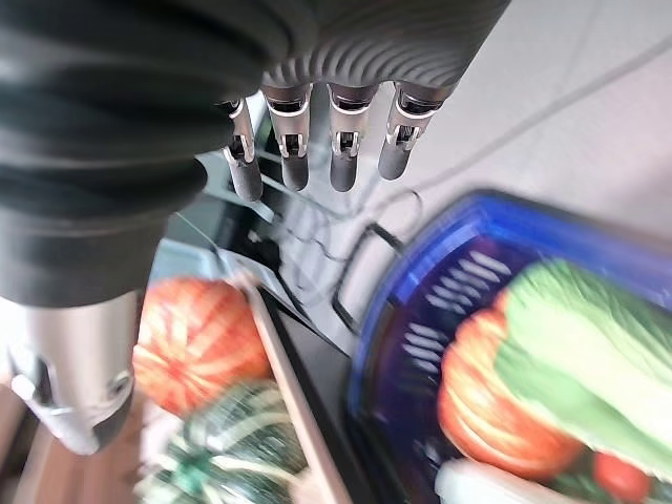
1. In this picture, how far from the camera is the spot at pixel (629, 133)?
619 mm.
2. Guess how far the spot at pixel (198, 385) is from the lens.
481 mm.
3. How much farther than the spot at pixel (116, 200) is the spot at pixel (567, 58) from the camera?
668 mm.
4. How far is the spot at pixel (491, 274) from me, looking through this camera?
425 mm.
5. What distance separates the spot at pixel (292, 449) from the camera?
366 mm.
